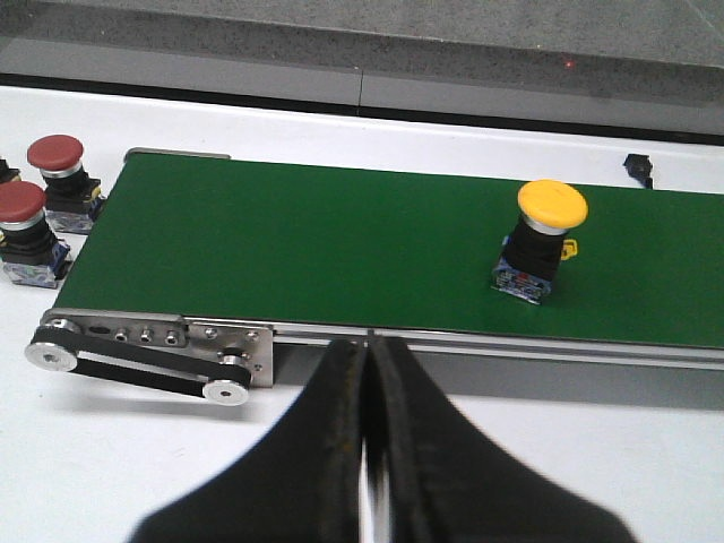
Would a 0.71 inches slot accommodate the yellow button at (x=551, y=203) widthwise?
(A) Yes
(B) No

B

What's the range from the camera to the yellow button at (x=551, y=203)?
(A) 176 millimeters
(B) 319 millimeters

B

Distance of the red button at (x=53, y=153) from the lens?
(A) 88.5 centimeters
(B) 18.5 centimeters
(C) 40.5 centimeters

C

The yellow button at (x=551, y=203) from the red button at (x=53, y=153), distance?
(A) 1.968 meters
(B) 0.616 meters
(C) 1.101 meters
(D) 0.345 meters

D

